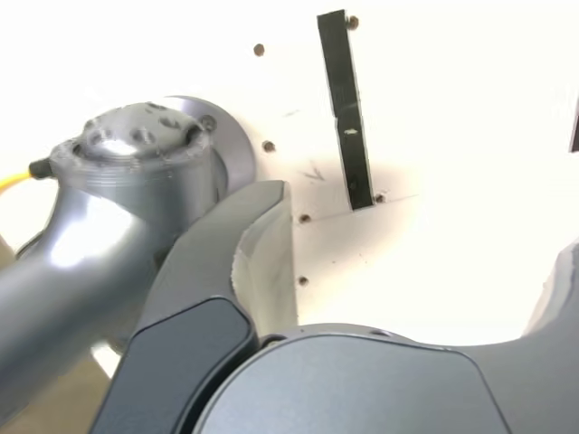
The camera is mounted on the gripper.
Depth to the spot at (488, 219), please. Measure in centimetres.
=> approximately 31.9 cm
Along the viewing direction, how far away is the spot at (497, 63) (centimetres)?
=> approximately 25.2 cm
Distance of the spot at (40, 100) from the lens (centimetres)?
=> approximately 23.7 cm
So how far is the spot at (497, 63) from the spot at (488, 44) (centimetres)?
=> approximately 1.6 cm
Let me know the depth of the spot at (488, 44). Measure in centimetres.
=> approximately 24.6 cm
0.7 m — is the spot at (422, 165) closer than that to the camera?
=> yes
